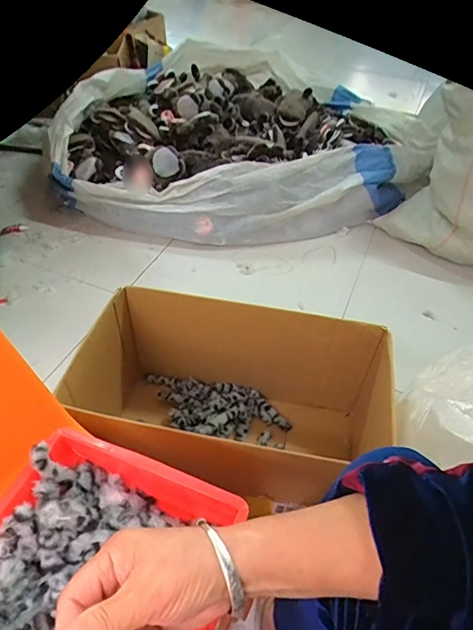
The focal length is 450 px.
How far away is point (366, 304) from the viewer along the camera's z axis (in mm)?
1261

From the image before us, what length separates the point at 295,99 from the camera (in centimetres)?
158.0

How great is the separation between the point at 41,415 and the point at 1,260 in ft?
2.975

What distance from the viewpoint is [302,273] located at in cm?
130.0

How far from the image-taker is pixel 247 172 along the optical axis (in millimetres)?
1238

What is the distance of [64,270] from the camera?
1.272 m

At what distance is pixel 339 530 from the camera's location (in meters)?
0.323

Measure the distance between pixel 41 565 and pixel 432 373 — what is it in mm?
736

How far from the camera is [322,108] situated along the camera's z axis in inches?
61.68

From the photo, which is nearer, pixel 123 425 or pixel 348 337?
pixel 123 425

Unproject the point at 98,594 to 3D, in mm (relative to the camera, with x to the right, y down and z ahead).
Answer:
(-90, 181, 290)

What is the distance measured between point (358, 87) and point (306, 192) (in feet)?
4.519

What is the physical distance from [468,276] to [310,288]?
0.554m

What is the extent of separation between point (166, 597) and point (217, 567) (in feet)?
0.121

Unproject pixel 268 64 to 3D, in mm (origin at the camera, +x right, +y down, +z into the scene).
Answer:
(120, -934, 1664)

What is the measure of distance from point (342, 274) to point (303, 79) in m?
0.801

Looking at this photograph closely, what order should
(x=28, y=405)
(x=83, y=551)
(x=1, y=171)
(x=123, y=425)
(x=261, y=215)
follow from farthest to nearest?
(x=1, y=171), (x=261, y=215), (x=123, y=425), (x=28, y=405), (x=83, y=551)

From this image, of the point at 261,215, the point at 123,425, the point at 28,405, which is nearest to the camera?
the point at 28,405

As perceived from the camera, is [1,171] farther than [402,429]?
Yes

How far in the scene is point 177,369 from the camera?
1024mm

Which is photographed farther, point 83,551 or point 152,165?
point 152,165

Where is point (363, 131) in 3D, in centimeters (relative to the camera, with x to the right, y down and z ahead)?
(40.2, -58.1, 141.7)

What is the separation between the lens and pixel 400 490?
1.129ft
